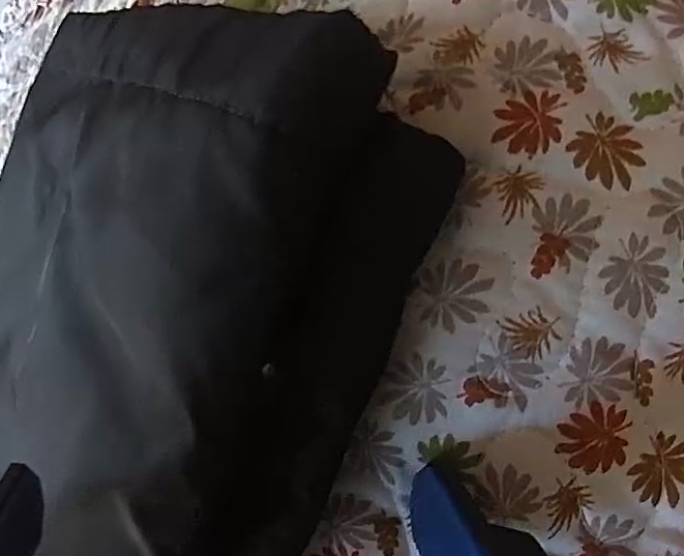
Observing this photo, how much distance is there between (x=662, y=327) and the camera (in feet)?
0.347

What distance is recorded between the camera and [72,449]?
0.127m

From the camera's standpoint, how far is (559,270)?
115 mm

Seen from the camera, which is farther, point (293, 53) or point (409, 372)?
point (409, 372)

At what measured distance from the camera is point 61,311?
14.6 cm

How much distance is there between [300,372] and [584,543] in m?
0.065

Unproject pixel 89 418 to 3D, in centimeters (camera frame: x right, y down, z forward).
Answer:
(-5.3, 3.0, 12.4)

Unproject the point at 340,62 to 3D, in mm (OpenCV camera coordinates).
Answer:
(1, -37, 104)

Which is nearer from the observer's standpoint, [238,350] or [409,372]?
[238,350]

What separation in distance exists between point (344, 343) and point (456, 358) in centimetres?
2.3

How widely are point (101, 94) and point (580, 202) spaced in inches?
4.98

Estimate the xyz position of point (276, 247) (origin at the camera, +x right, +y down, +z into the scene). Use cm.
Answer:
(-1.0, -0.5, 10.2)

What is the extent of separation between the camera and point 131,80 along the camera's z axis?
0.489 feet

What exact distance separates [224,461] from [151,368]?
0.021 meters

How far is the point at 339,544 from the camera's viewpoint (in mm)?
133

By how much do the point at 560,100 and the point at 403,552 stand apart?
9.7 centimetres

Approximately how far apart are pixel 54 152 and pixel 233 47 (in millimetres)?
99

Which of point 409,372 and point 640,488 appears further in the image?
point 409,372

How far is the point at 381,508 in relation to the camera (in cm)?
13.0

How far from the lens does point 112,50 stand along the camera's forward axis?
0.172 m

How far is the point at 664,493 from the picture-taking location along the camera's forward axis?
0.103m
